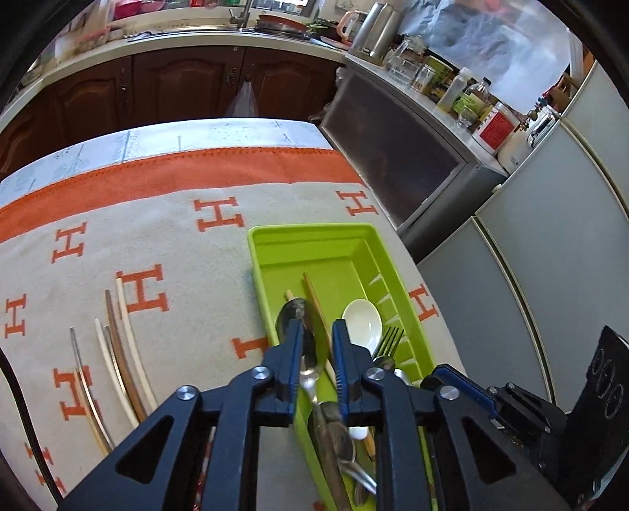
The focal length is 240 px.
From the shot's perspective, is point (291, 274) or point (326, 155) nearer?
point (291, 274)

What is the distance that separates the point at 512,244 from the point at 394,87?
509mm

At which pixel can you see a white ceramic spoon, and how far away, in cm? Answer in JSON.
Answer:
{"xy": [361, 320], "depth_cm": 20.4}

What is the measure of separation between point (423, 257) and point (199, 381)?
678 mm

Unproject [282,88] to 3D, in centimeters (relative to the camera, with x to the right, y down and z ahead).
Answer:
(-11.1, -65.0, 70.4)

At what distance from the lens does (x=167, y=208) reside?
0.211 meters

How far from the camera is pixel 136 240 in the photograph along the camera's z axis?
18.3 cm

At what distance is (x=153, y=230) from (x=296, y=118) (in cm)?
87.3

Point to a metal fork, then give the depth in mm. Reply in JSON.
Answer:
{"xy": [387, 342], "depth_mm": 195}

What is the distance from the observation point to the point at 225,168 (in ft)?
0.865

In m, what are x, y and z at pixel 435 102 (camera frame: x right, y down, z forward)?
(0.420, -0.563, 0.609)

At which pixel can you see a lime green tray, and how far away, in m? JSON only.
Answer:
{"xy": [314, 239], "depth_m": 0.211}

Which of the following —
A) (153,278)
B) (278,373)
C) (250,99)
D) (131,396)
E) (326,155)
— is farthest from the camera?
(250,99)

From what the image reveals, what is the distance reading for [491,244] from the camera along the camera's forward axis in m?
0.437

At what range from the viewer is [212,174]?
0.830 feet

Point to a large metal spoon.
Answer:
(290, 313)

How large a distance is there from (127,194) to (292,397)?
267mm

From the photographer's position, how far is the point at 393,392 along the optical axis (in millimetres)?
71

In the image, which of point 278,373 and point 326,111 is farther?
point 326,111

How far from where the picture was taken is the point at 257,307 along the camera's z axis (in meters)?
0.194

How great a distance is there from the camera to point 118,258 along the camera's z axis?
0.552ft
